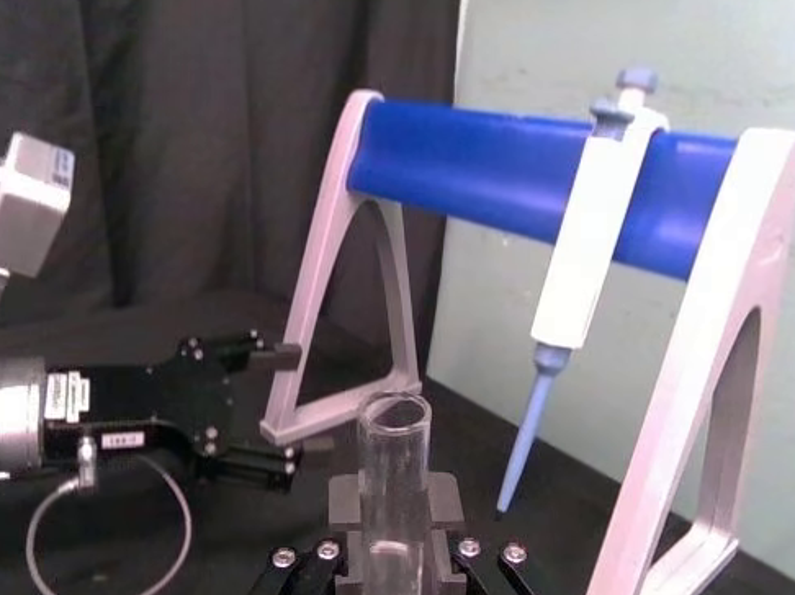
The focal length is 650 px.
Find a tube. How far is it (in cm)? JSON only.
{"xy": [395, 497], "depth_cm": 14.0}
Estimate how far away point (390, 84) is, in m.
0.889
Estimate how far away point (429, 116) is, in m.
0.434
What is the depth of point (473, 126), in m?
0.406
